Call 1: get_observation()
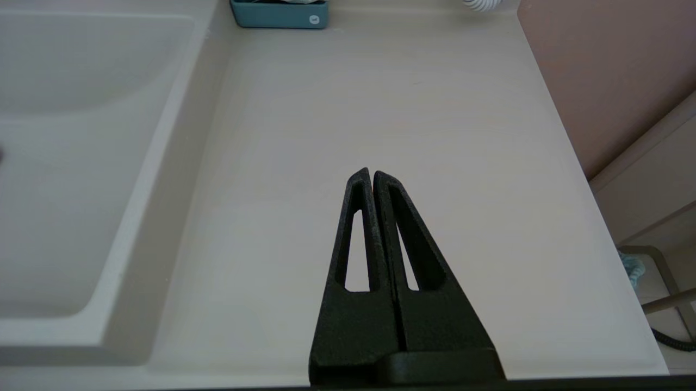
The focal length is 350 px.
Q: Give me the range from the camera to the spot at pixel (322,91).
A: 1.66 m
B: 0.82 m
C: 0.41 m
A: C
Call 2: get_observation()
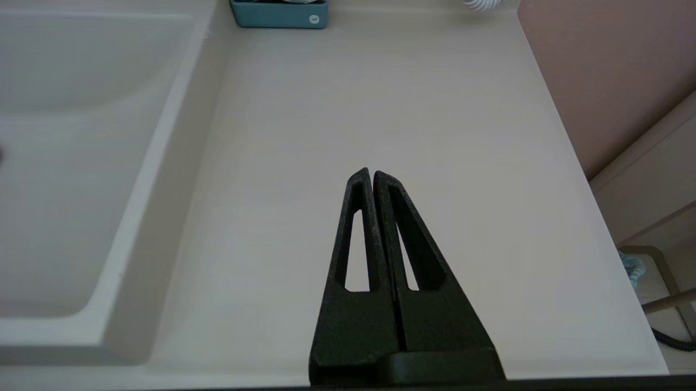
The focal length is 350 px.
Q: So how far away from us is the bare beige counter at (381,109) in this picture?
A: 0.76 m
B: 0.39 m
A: B
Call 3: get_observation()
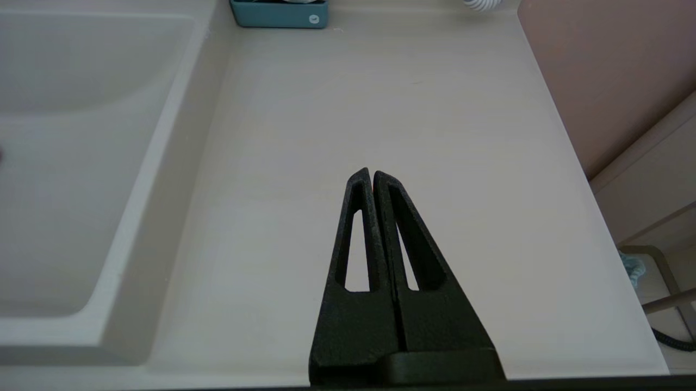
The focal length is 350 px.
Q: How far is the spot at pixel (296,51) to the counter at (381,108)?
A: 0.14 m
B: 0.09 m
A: A
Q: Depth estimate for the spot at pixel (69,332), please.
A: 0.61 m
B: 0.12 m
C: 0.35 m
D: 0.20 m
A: D
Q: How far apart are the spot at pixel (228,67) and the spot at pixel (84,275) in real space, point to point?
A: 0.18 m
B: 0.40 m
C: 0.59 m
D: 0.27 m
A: D
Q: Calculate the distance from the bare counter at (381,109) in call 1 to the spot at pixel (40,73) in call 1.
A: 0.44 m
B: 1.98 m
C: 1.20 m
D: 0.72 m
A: A
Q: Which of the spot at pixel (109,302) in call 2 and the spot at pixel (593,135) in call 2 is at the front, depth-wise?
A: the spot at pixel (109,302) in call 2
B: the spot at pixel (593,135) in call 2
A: A
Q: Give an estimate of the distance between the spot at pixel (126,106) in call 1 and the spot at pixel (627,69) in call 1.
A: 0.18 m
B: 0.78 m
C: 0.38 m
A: B
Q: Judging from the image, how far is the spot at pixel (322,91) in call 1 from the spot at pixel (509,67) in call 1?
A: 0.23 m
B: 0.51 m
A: A
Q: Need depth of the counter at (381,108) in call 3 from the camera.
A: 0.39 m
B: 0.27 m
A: A
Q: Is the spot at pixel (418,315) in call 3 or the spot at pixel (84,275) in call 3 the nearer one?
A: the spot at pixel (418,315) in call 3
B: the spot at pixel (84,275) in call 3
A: A
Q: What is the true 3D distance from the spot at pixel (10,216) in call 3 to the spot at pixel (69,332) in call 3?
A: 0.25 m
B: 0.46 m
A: A
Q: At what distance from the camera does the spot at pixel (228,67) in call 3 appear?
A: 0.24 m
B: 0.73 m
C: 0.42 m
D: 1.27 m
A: C
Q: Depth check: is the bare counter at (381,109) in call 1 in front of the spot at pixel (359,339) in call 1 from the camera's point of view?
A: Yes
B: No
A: B
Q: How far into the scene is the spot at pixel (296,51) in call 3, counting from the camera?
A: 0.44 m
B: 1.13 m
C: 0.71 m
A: A
